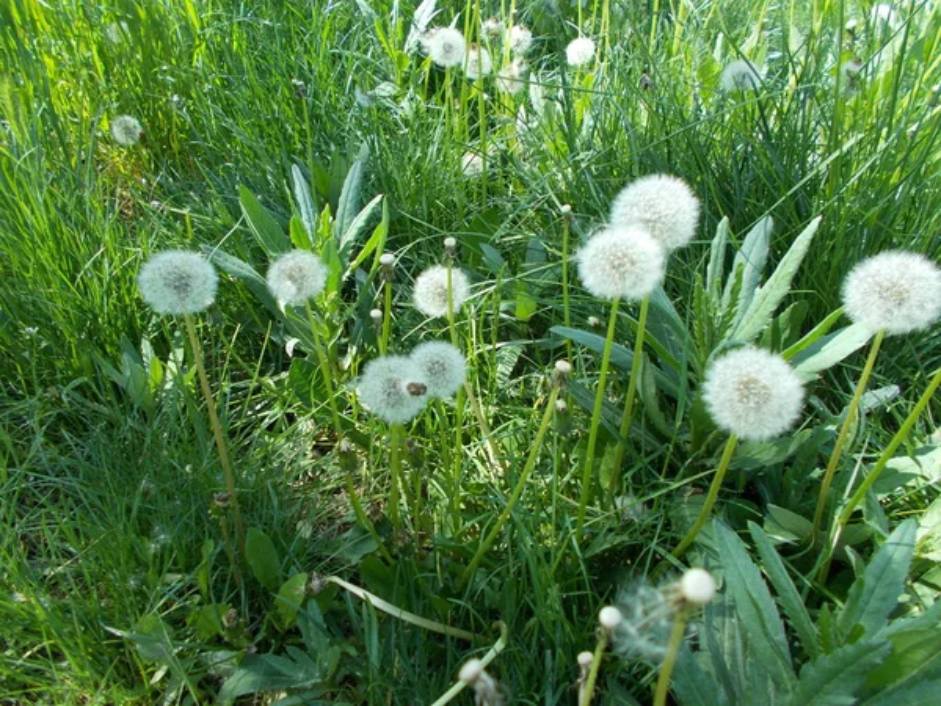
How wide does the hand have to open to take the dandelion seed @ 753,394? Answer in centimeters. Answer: About 4.6 cm
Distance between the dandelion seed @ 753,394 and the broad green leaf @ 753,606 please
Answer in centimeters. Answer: About 10.6 cm
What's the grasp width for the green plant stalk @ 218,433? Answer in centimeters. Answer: About 0.5 cm
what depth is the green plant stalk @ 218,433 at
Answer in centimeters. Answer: About 70.6 cm
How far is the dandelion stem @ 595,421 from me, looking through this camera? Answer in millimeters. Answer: About 672 mm
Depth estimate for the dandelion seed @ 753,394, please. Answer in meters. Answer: About 0.611 m
